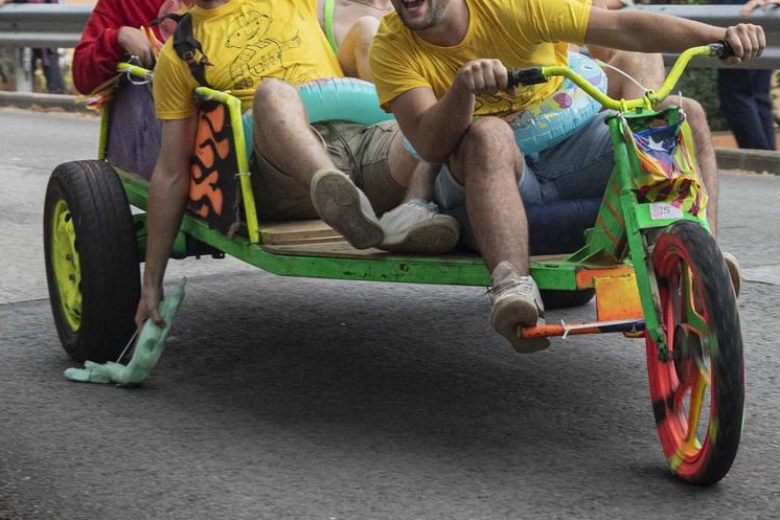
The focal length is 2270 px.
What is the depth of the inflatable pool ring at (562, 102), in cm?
624.2
